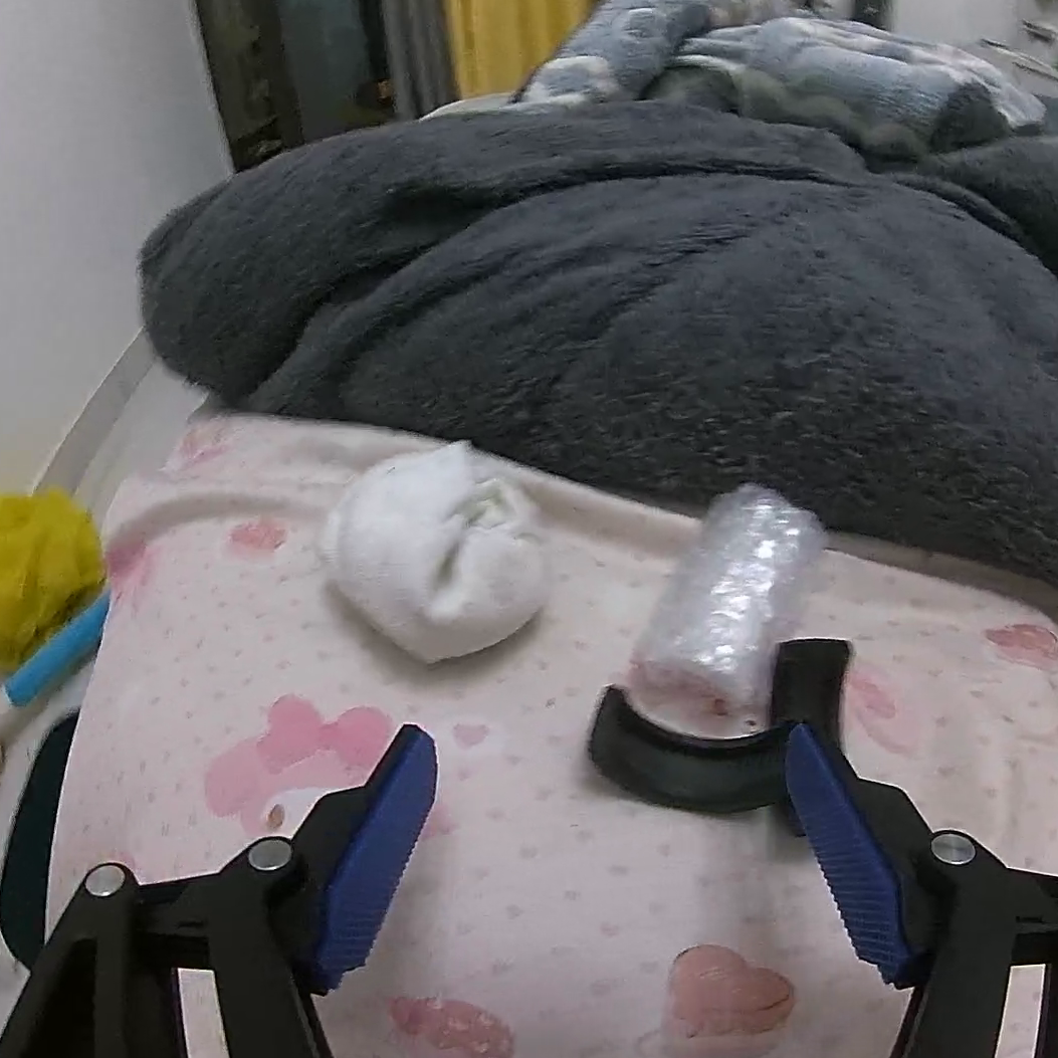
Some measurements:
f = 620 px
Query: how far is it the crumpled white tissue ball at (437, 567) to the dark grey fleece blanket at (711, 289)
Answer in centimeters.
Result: approximately 12.5cm
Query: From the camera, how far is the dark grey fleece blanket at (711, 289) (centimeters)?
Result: approximately 18.9cm
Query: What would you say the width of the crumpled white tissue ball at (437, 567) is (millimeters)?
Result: approximately 64mm
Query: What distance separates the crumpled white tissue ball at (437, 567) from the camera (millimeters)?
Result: approximately 154mm
